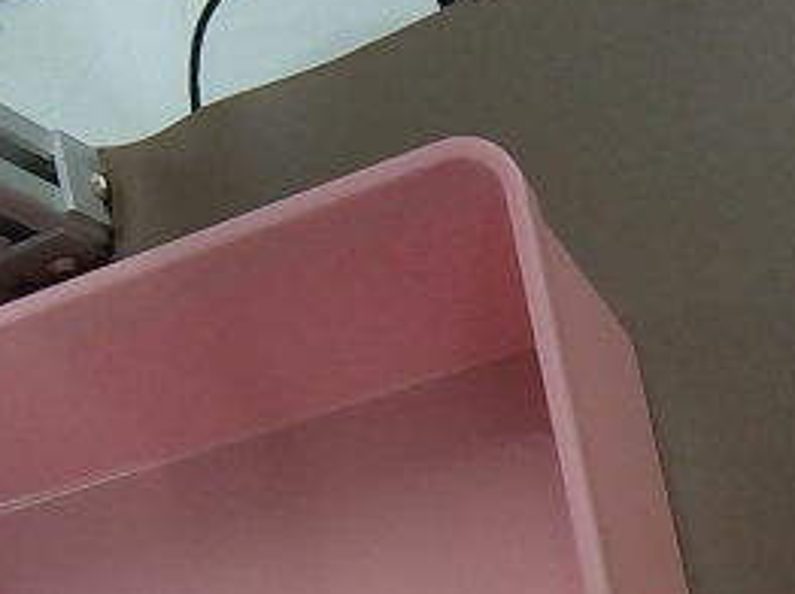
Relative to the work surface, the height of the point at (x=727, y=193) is 0 millimeters.
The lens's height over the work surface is 336 millimeters.
